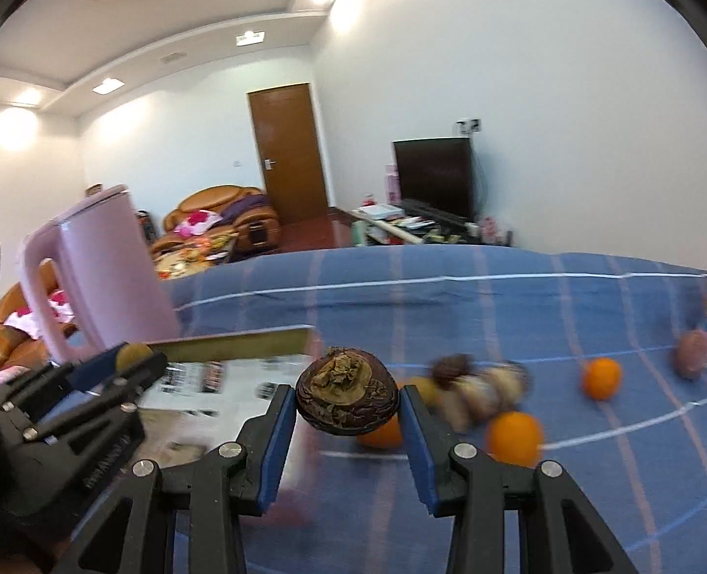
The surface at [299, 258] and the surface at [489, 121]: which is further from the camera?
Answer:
surface at [489, 121]
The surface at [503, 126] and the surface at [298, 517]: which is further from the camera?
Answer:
surface at [503, 126]
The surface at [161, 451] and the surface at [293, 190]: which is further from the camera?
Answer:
surface at [293, 190]
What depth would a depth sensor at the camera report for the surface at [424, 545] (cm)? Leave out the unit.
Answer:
11.2
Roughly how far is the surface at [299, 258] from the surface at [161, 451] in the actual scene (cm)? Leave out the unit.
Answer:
25.4
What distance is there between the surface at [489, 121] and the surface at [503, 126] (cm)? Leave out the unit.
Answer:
10.2
